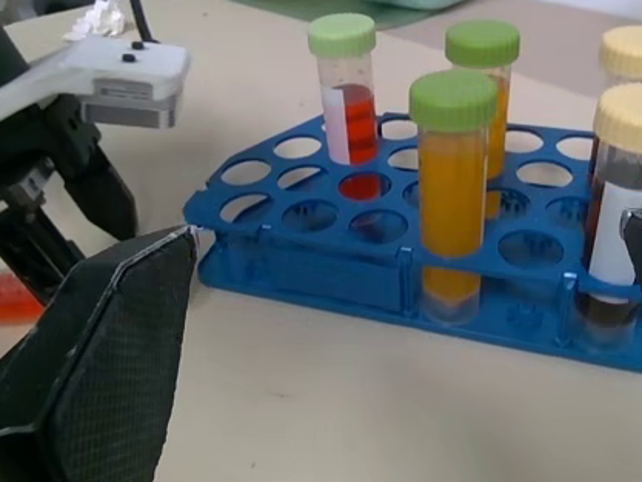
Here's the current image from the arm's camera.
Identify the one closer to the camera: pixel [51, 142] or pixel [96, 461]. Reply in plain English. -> Weighing pixel [51, 142] against pixel [96, 461] for camera distance, the nearer is pixel [96, 461].
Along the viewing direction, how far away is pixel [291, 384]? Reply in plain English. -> Pixel [291, 384] lies at roughly 26.7 centimetres from the camera.
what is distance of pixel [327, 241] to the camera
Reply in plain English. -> The depth of pixel [327, 241] is 27.4 centimetres.
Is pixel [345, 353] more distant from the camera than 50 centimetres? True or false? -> false
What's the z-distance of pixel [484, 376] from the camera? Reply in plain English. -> Looking through the camera, pixel [484, 376] is about 26.1 centimetres away.
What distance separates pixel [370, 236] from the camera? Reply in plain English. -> The camera depth at pixel [370, 236] is 28.3 centimetres.
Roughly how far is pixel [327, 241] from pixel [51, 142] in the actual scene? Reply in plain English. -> The segment joining pixel [327, 241] and pixel [51, 142] has a length of 12.8 centimetres.
